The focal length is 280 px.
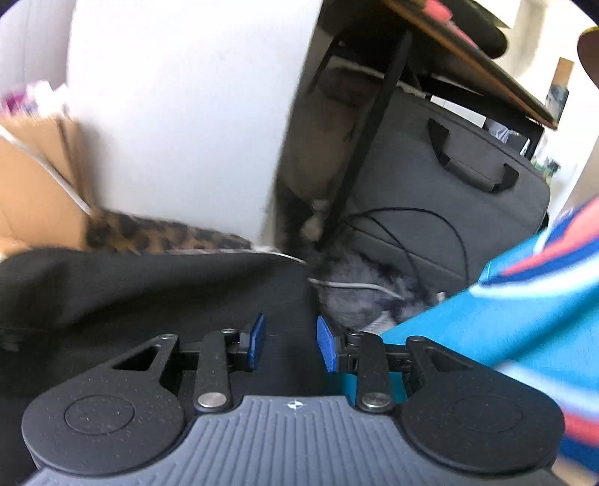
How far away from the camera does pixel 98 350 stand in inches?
5.49

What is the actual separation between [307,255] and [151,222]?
0.832 ft

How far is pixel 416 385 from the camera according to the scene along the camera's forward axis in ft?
0.222

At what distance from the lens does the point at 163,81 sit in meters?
0.182

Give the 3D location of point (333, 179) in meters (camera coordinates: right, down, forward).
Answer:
(0.062, -0.128, 0.467)

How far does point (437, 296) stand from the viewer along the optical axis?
1.492 feet

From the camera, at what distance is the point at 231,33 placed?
0.162 meters

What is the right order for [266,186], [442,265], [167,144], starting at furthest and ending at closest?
[442,265]
[266,186]
[167,144]

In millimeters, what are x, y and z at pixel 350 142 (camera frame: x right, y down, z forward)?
(85, -177, 416)

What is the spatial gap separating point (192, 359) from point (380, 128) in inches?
16.13

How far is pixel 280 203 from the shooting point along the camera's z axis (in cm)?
48.7

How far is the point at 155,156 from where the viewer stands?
0.748ft

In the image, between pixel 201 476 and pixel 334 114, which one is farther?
pixel 334 114

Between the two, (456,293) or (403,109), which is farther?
(456,293)

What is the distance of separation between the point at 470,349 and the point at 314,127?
0.483m

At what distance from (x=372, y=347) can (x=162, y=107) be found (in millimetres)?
241

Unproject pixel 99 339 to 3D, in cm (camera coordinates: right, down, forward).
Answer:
(-13.1, 5.7, 14.4)

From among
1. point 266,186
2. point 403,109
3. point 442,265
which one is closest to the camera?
point 266,186

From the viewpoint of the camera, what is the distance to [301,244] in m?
0.456

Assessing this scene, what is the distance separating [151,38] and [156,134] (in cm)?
9.2

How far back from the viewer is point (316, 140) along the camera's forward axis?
481mm

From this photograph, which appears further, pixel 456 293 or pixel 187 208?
pixel 456 293

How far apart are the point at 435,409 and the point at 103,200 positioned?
0.327 m
